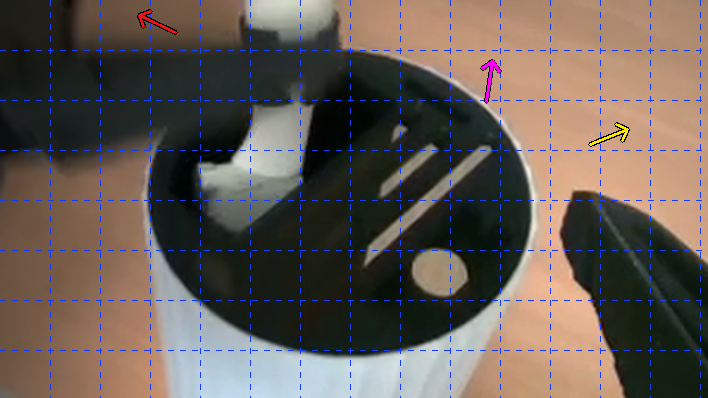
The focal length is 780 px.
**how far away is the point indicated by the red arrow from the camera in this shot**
61.8 centimeters

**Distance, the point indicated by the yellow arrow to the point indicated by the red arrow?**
37.4 centimeters

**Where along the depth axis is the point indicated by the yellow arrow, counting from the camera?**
57.0 centimeters

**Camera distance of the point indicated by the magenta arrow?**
60.3 centimeters

